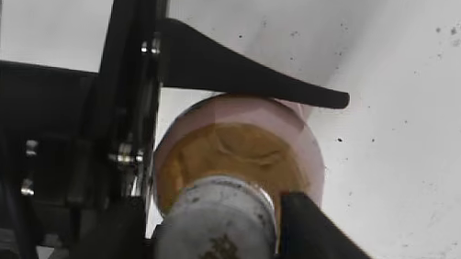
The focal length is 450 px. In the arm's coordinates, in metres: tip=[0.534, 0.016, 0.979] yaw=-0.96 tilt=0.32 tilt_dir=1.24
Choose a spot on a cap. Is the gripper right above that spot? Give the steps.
Cap: at (216, 253)
Going straight down, the gripper lands at: (213, 228)
Offset right in the picture: about 0.003 m
Offset up in the picture: about 0.000 m
Picture right, in the arm's axes = (cos(yaw), sin(yaw)) = (cos(-0.96), sin(-0.96)) = (0.574, -0.819)
Picture up, in the arm's axes = (-sin(yaw), cos(yaw)) = (0.819, 0.574)
Move = offset right * picture right + offset up * picture up = 0.003 * (0.574, -0.819) + 0.000 * (0.819, 0.574) = (0.002, -0.002) m
Goal = tip + move = (0.534, 0.016) + (0.002, -0.002) = (0.536, 0.014) m
Distance to move = sqrt(0.002^2 + (-0.002)^2) = 0.003 m
Lined up (within 0.02 m)? 0.003 < 0.02, so yes
